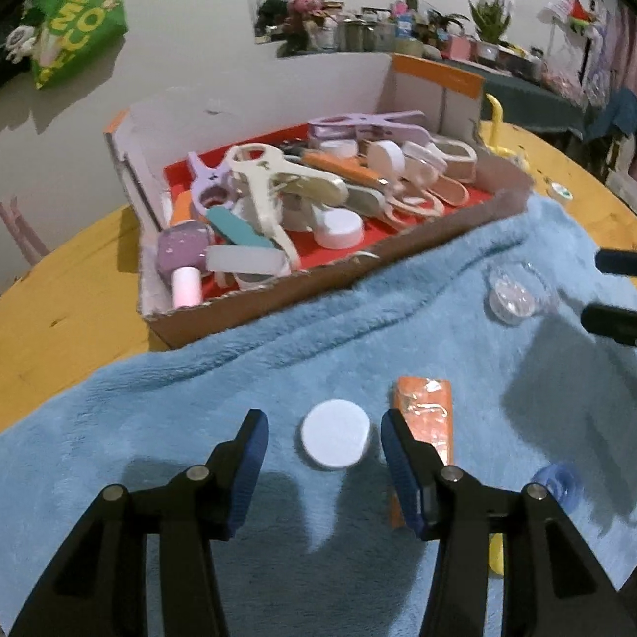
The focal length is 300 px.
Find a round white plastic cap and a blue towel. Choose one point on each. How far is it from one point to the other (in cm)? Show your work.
Round white plastic cap: at (335, 432), depth ≈ 12.5 cm
Blue towel: at (316, 560), depth ≈ 10.6 cm
Offset in the image plane ≈ 5.8 cm
Depth offset = 12.5 − 10.6 = 1.9 cm
Distance = √(offset in the image plane² + depth offset²) = √(5.8² + 1.9²) = 6.1 cm
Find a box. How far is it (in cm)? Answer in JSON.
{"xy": [248, 102], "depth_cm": 21.3}
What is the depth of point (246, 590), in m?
0.098
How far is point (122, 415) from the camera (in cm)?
14.1
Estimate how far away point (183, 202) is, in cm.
21.3
